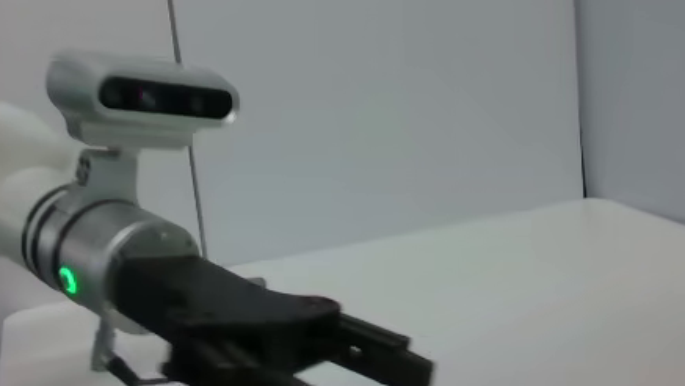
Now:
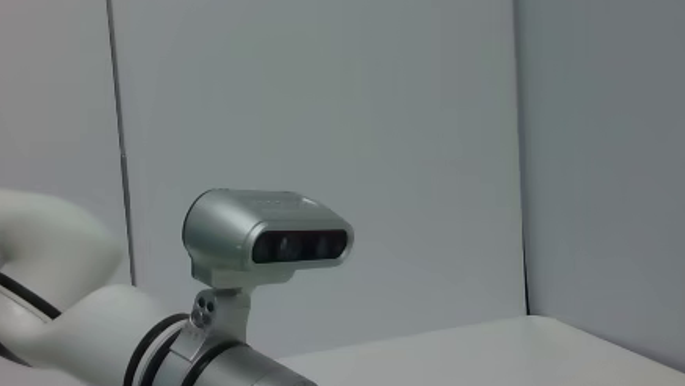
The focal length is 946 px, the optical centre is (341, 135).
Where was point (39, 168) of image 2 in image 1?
hidden
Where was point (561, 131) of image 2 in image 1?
[617, 8]
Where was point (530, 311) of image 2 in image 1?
[587, 195]
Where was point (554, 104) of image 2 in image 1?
out of view
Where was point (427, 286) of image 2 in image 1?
[480, 171]
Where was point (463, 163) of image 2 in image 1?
[514, 46]
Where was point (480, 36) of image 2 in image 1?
out of view
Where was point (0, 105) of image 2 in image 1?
[50, 0]
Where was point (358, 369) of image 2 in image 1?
[414, 252]
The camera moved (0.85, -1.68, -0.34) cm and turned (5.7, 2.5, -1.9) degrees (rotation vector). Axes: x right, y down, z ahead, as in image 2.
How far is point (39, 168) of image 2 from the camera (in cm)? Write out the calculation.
Match in image 1: hidden, so can't triangulate
Estimated depth ~ 79.6 cm
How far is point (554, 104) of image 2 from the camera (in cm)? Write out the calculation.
Match in image 1: out of view, so can't triangulate
Estimated depth ~ 91.8 cm
